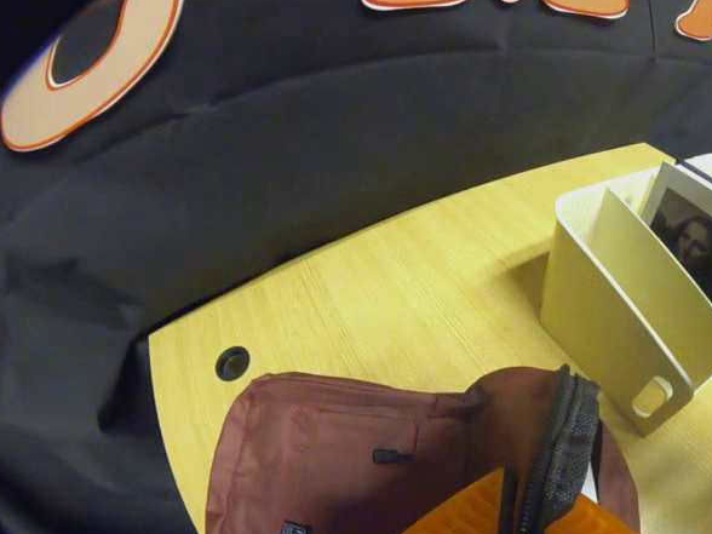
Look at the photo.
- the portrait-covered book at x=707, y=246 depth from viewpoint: 263 mm
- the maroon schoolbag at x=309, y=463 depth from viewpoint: 305 mm
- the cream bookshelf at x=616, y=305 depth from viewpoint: 274 mm
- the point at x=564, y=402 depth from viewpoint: 115 mm
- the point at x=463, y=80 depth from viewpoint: 434 mm
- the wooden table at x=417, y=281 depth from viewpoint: 530 mm
